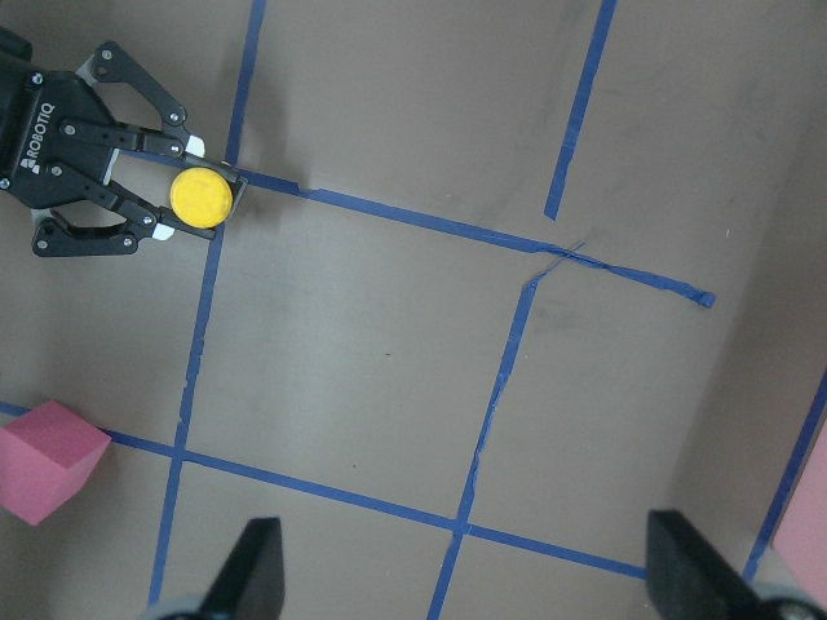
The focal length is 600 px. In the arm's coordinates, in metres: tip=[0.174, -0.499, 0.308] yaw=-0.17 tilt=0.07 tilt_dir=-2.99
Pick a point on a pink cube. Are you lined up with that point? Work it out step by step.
Pink cube: pixel (49, 448)
Going straight down, the gripper lands at: (460, 336)
Offset right in the image ~ -0.315 m
Offset up in the image ~ -0.077 m
Image right, in the arm's axes = (cos(yaw), sin(yaw)) = (cos(-0.17), sin(-0.17)) = (0.986, -0.169)
Image up, in the arm's axes = (-sin(yaw), cos(yaw)) = (0.169, 0.986)
Move = offset right * image right + offset up * image up = -0.315 * (0.986, -0.169) + (-0.077) * (0.169, 0.986) = (-0.324, -0.023) m
New position = tip + move = (0.174, -0.499) + (-0.324, -0.023) = (-0.150, -0.522) m
Distance to move = sqrt((-0.324)**2 + (-0.023)**2) = 0.325 m
Lined up (within 0.02 m)? 0.325 >= 0.02, so no
